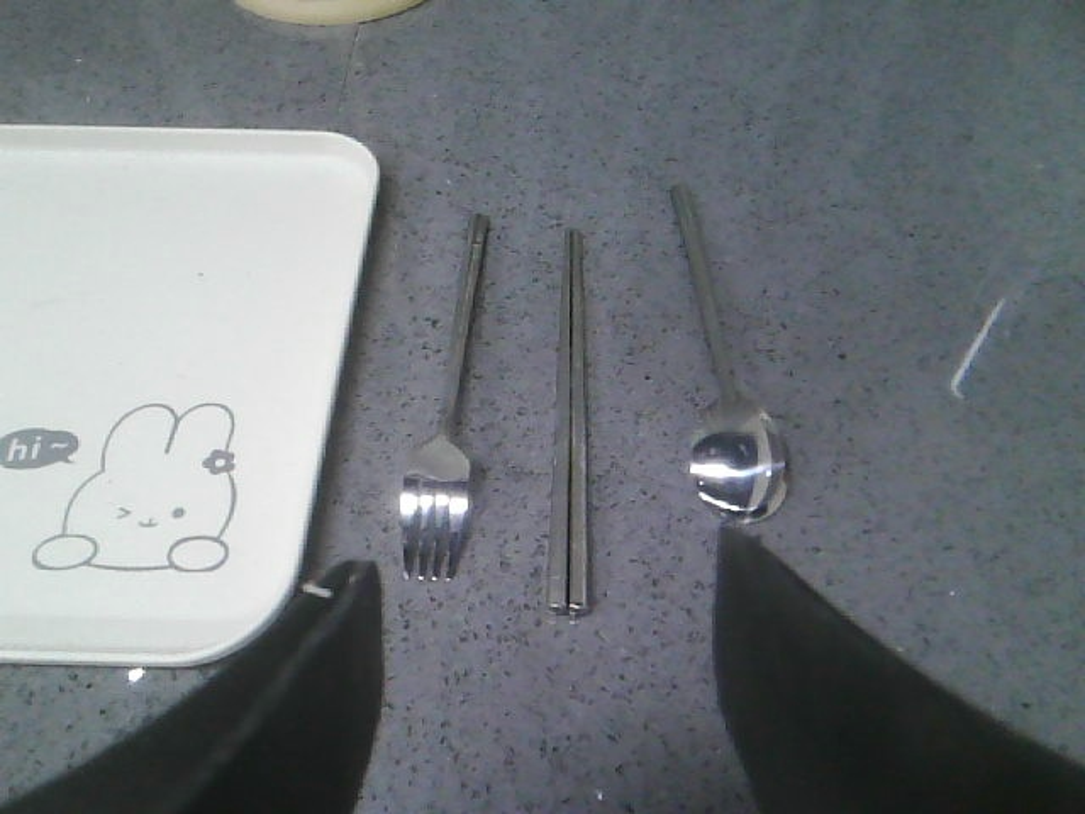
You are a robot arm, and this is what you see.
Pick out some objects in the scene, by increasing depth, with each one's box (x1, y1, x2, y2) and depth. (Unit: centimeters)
- metal chopstick: [546, 229, 590, 616], 29.6 cm
- silver fork: [400, 214, 490, 580], 30.6 cm
- silver spoon: [671, 185, 788, 524], 31.8 cm
- white tray: [0, 127, 378, 665], 36.4 cm

